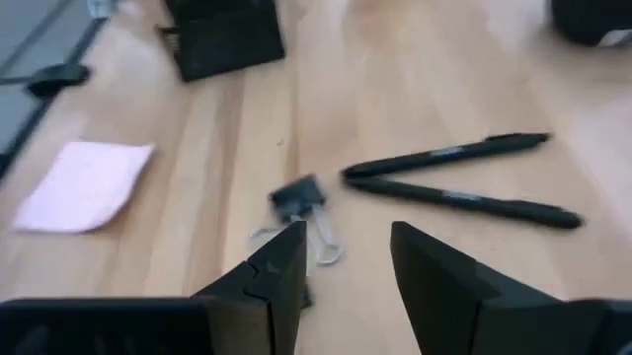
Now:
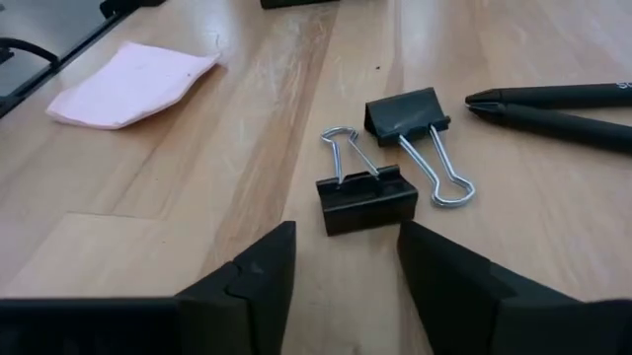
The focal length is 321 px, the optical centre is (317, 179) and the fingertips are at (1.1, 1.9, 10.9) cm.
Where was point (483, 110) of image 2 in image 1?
[350, 183]
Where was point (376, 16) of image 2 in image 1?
[277, 87]
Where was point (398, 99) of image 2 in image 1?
[291, 186]
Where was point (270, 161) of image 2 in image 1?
[205, 249]
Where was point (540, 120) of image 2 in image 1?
[386, 189]
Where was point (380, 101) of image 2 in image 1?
[279, 189]
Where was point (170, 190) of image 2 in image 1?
[137, 282]
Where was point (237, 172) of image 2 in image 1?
[183, 259]
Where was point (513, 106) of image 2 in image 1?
[370, 178]
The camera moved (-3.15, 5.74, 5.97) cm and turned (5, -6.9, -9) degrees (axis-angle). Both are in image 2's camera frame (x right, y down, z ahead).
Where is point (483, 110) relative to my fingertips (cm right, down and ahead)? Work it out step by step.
Match in image 1: (350, 183)
Lens distortion: small
With the camera's turn undone = (350, 183) rotated by (-5, 6.9, 9) degrees = (387, 220)
Shift in y = 220 − 110 = 110 px
Pixels from centre = 220 − 179 = 41 px
Depth = (focal length × move down − pixels from centre × move ahead) ÷ shift = (321 × 5.74 − 41 × 5.97) ÷ 110 = (1842.54 − 244.77) ÷ 110 = 1597.77 ÷ 110 = 14.5 cm
Right of the camera = (x − centre x) × depth ÷ focal length = (483 − 317) × 14.5 ÷ 321 = 7.5 cm
Down from the camera = (y − centre y) × depth ÷ focal length = (110 − 179) × 14.5 ÷ 321 = -3.1 cm
From the fingertips = (right, down, depth) − fingertips = (7.5, -3.1, 14.5) − (1.1, 1.9, 10.9) = (6.4, -5.0, 3.6) cm
Between the fingers? no
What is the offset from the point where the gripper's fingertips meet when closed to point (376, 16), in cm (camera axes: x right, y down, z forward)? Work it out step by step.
Match in image 1: (277, 87)
Lens distortion: small
With the camera's turn undone = (277, 87) rotated by (-5, 6.9, 9) degrees = (328, 115)
Shift in y = 115 − 16 = 99 px
Pixels from centre = 115 − 179 = -64 px
Depth = (focal length × move down − pixels from centre × move ahead) ÷ shift = (321 × 5.74 − (-64) × 5.97) ÷ 99 = (1842.54 − (-382.08)) ÷ 99 = 2224.62 ÷ 99 = 22.5 cm
Right of the camera = (x − centre x) × depth ÷ focal length = (376 − 317) × 22.5 ÷ 321 = 4.1 cm
Down from the camera = (y − centre y) × depth ÷ focal length = (16 − 179) × 22.5 ÷ 321 = -11.4 cm
From the fingertips = (right, down, depth) − fingertips = (4.1, -11.4, 22.5) − (1.1, 1.9, 10.9) = (3.0, -13.3, 11.6) cm
Between the fingers? no
